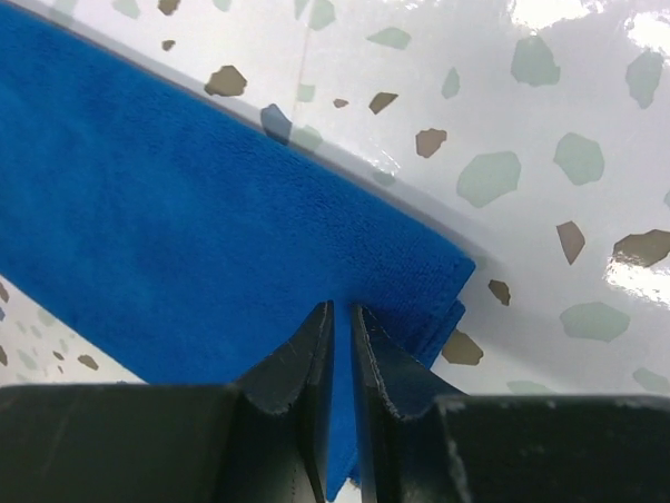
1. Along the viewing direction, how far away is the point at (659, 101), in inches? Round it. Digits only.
4
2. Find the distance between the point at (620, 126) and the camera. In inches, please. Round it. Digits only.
5
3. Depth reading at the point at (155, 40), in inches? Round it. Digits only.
7
